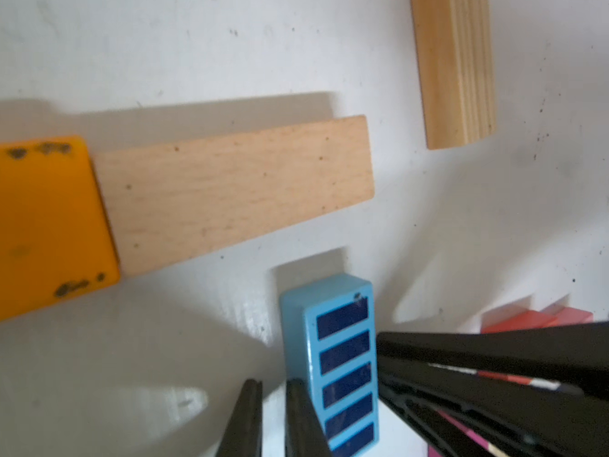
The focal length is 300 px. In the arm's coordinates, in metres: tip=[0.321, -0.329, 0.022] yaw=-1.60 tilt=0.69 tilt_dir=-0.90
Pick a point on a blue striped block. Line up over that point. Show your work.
Blue striped block: at (341, 366)
Where the gripper would land: (270, 388)
Gap right in the picture: about 0.016 m
Gap up in the picture: about 0.009 m
Picture right, in the arm's axes = (cos(yaw), sin(yaw)) = (cos(-1.60), sin(-1.60)) = (-0.029, -1.000)
Picture up, in the arm's axes = (-sin(yaw), cos(yaw)) = (1.000, -0.029)
Move = gap right * picture right + gap up * picture up = 0.016 * (-0.029, -1.000) + 0.009 * (1.000, -0.029) = (0.009, -0.016) m
Target = tip + move = (0.321, -0.329) + (0.009, -0.016) = (0.330, -0.345) m
Distance to move = sqrt(0.009^2 + (-0.016)^2) = 0.018 m
Already lined up (within 0.02 m)? 0.018 < 0.02, so yes
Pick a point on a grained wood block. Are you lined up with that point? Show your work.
Grained wood block: at (452, 53)
Where the gripper would land: (270, 388)
Gap right in the picture: about 0.064 m
Gap up in the picture: about 0.107 m
Picture right, in the arm's axes = (cos(yaw), sin(yaw)) = (cos(-1.60), sin(-1.60)) = (-0.029, -1.000)
Picture up, in the arm's axes = (-sin(yaw), cos(yaw)) = (1.000, -0.029)
Move = gap right * picture right + gap up * picture up = 0.064 * (-0.029, -1.000) + 0.107 * (1.000, -0.029) = (0.105, -0.067) m
Target = tip + move = (0.321, -0.329) + (0.105, -0.067) = (0.426, -0.396) m
Distance to move = sqrt(0.105^2 + (-0.067)^2) = 0.125 m
Lined up (within 0.02 m)? 0.125 >= 0.02, so no
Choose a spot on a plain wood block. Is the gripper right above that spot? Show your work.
Plain wood block: at (237, 192)
Where the gripper would land: (270, 388)
Gap right in the picture: about -0.018 m
Gap up in the picture: about 0.059 m
Picture right, in the arm's axes = (cos(yaw), sin(yaw)) = (cos(-1.60), sin(-1.60)) = (-0.029, -1.000)
Picture up, in the arm's axes = (-sin(yaw), cos(yaw)) = (1.000, -0.029)
Move = gap right * picture right + gap up * picture up = -0.018 * (-0.029, -1.000) + 0.059 * (1.000, -0.029) = (0.060, 0.016) m
Target = tip + move = (0.321, -0.329) + (0.060, 0.016) = (0.381, -0.313) m
Distance to move = sqrt(0.060^2 + 0.016^2) = 0.062 m
Lined up (within 0.02 m)? 0.062 >= 0.02, so no
